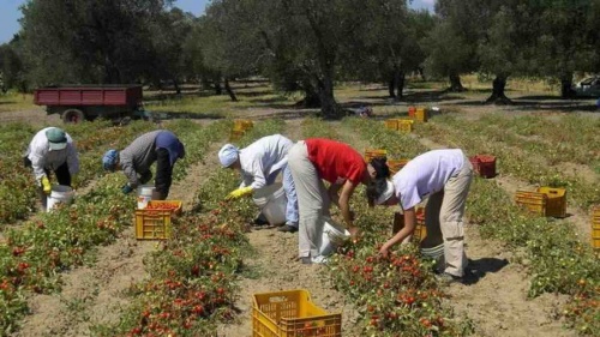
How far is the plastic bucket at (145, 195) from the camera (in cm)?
995.3
